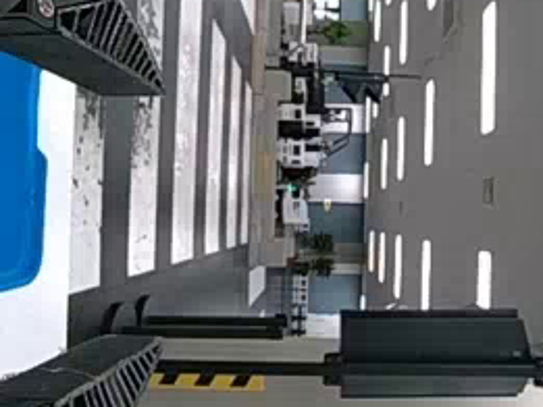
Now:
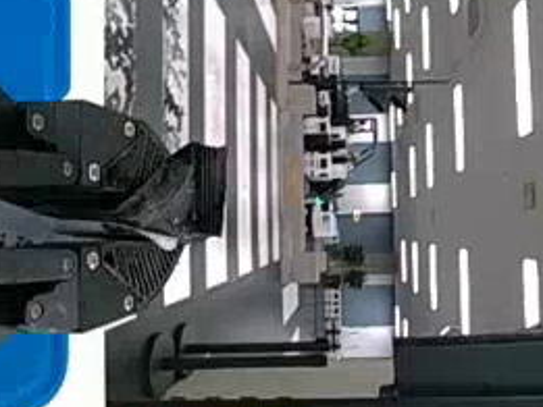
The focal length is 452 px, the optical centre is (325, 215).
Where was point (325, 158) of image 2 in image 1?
[298, 145]
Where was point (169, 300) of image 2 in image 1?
[133, 271]
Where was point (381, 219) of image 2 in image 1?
[352, 209]
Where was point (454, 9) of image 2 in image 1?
[431, 5]
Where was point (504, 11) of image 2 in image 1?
[476, 11]
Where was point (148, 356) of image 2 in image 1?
[109, 324]
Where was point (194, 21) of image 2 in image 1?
[170, 1]
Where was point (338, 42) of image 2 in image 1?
[318, 30]
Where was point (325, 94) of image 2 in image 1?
[302, 81]
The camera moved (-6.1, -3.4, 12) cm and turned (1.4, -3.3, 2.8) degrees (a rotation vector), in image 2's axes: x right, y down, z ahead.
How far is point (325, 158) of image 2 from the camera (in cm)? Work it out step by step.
In image 1: (298, 145)
Lens distortion: small
Without the rotation = (298, 145) rotated by (-1.4, 3.3, -2.8) degrees = (321, 157)
Disparity in x = 321 - 325 = -4 px, too small to triangulate
Depth by eye ≈ 758.1 cm
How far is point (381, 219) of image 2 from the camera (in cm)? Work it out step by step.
In image 1: (352, 209)
Lens distortion: small
Without the rotation = (352, 209) rotated by (-1.4, 3.3, -2.8) degrees = (378, 218)
Disparity in x = 378 - 381 = -3 px, too small to triangulate
Depth by eye ≈ 978.7 cm
